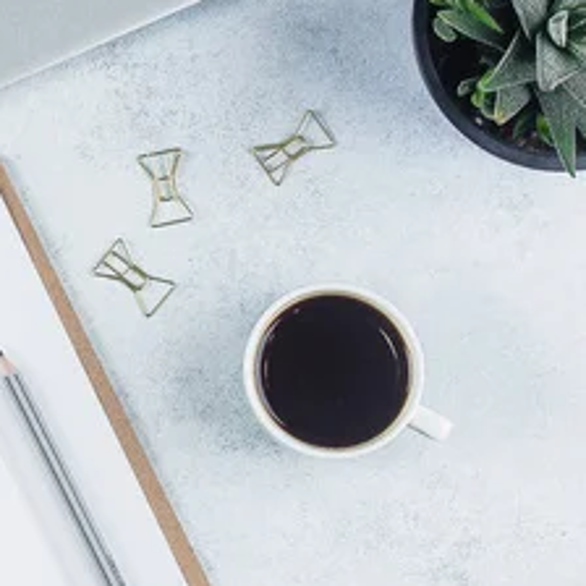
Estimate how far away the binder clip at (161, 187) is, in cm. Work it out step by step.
Opposite edges: (159, 149), (174, 226)
Real span ≈ 4.5 cm
Apparent span = √((174 − 159)² + (226 − 149)²) = 78 px
Focal length ≈ 1390 px
Depth = focal length × real span ÷ apparent span = 1390 × 4.5 ÷ 78 = 80.2 cm
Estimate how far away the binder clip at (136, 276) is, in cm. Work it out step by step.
Opposite edges: (102, 252), (165, 303)
Real span ≈ 4.6 cm
Apparent span = √((165 − 102)² + (303 − 252)²) = 81 px
Depth = focal length × real span ÷ apparent span = 1390 × 4.6 ÷ 81 = 78.9 cm
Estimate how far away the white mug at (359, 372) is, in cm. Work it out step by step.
Opposite edges: (243, 372), (423, 372)
Real span ≈ 9.6 cm
Apparent span = 423 − 243 = 180 px
Depth = focal length × real span ÷ apparent span = 1390 × 9.6 ÷ 180 = 74.1 cm
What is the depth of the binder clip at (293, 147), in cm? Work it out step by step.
Opposite edges: (261, 170), (327, 124)
Real span ≈ 4.6 cm
Apparent span = √((327 − 261)² + (170 − 124)²) = 80 px
Depth = focal length × real span ÷ apparent span = 1390 × 4.6 ÷ 80 = 79.9 cm
